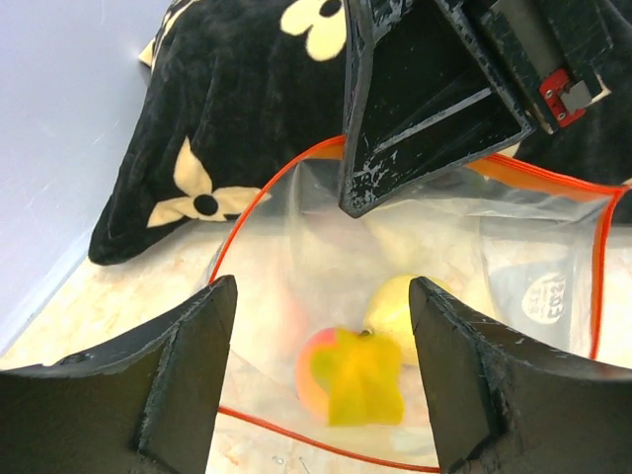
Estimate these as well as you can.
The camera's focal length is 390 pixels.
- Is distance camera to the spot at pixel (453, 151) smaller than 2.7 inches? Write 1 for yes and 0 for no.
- 0
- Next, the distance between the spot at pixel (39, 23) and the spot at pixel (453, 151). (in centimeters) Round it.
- Straight line: 59 centimeters.
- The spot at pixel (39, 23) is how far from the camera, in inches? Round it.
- Close to 19 inches.
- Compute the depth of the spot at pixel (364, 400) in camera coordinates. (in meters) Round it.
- 0.28 meters or so.
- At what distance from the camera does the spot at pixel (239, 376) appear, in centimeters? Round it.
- 39 centimeters from the camera.
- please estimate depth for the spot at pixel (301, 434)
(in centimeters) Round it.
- That's 34 centimeters.
